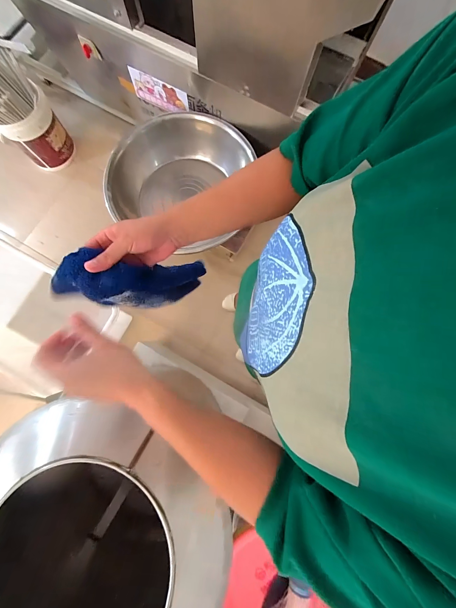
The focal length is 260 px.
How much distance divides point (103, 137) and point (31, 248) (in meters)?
0.819

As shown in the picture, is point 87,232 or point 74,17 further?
point 87,232

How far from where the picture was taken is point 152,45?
87.5 cm

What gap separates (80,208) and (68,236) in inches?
7.33

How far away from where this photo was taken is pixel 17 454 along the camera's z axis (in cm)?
42.3

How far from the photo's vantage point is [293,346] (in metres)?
0.228

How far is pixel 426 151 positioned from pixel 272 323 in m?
0.170

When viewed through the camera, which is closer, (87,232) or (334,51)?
(334,51)

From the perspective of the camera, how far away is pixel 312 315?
213 mm

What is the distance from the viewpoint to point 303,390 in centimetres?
21.6

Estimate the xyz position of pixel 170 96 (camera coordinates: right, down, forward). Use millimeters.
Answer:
(-258, -935, 1055)

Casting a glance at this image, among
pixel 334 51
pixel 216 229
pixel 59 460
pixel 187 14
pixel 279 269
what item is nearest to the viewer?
pixel 279 269

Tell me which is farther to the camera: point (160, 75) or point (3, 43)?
point (3, 43)

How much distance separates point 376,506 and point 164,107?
1506 millimetres

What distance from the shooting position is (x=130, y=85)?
3.654ft

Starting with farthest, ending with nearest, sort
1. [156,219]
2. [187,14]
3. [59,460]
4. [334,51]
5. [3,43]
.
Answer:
1. [3,43]
2. [187,14]
3. [334,51]
4. [59,460]
5. [156,219]

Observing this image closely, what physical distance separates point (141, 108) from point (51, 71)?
604mm

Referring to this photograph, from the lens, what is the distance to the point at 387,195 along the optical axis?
0.572 feet

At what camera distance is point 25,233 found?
5.041ft

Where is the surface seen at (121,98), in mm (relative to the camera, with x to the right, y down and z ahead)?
(-566, -1098, 1243)

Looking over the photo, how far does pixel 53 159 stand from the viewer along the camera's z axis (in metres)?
1.329

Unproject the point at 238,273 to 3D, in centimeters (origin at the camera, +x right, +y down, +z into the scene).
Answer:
(4.9, -17.4, 133.7)

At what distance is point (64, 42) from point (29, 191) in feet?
2.439
